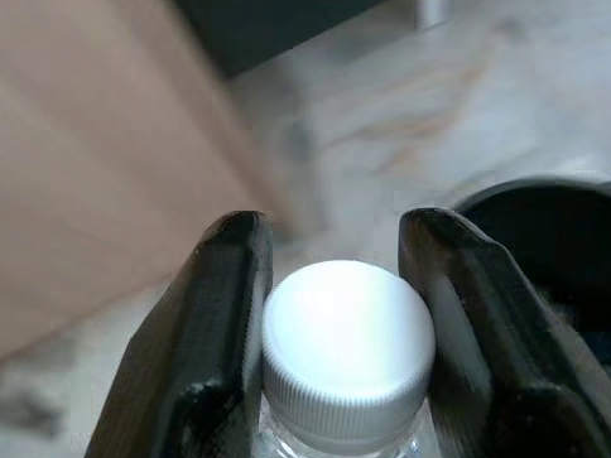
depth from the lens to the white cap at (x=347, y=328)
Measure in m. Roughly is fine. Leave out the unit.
0.08

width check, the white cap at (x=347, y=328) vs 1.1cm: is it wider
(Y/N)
Y

